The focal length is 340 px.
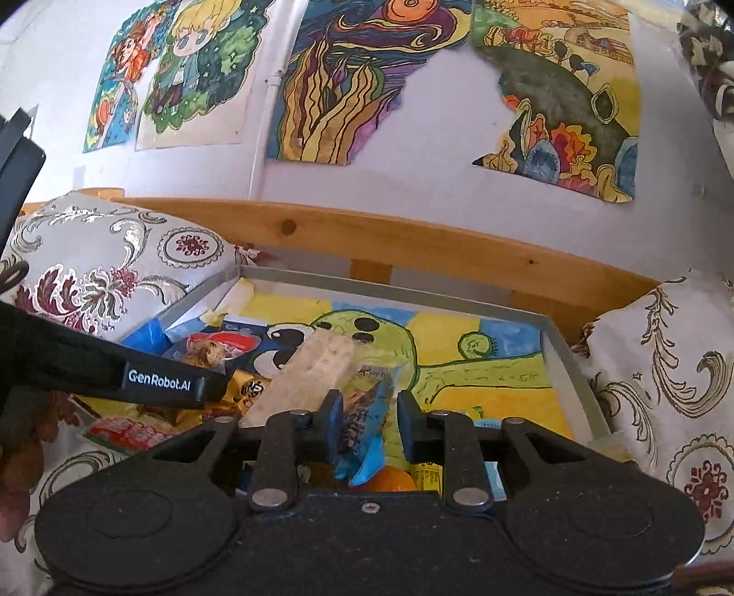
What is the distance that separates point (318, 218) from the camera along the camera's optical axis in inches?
15.35

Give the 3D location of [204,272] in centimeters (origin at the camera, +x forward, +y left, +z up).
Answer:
(33.1, 17.5, 4.7)

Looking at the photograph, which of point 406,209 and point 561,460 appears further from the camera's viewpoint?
point 406,209

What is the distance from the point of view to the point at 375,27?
0.366 meters

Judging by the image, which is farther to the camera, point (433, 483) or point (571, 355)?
point (571, 355)

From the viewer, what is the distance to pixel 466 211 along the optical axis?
16.39 inches

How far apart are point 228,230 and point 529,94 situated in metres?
0.443

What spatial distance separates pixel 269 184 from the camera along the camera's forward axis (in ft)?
1.505

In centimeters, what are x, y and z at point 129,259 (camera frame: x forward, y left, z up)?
(28.2, 24.5, 5.8)

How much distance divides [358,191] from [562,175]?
0.279 metres

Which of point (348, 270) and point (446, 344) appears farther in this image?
point (348, 270)

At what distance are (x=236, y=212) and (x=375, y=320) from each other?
0.234 meters

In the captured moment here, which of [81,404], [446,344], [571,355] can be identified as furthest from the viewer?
[446,344]

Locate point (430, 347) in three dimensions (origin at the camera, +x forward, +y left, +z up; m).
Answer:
(0.316, -0.056, -0.029)

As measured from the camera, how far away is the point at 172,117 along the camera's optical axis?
46.0 centimetres

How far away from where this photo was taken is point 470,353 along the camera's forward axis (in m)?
0.311

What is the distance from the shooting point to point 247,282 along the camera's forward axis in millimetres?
373

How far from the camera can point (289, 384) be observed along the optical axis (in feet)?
0.598

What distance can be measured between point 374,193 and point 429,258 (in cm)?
13.0

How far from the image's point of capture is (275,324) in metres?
0.331

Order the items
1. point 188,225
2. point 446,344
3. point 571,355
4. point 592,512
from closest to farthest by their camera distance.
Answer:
point 592,512, point 571,355, point 446,344, point 188,225

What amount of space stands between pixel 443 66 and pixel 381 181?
0.192 metres

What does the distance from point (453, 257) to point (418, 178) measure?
0.129 meters
